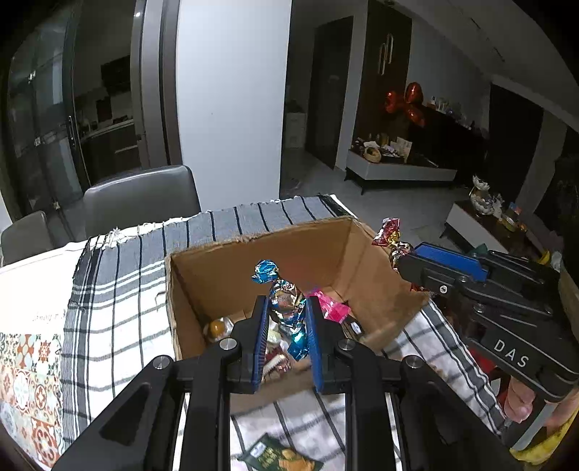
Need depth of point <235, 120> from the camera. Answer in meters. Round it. Measured from the camera, point <235, 120> is 1.06m away.
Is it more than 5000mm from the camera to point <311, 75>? nope
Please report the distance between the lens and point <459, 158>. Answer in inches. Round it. Looking through the camera, point <459, 158> is about 101in away.
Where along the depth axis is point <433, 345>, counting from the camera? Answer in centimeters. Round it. The camera sees point <433, 345> at a depth of 29cm.
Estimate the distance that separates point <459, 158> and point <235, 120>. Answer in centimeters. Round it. Measured in 3D, the distance from point <459, 158> to point <235, 120> is 348cm.
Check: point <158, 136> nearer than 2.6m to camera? yep
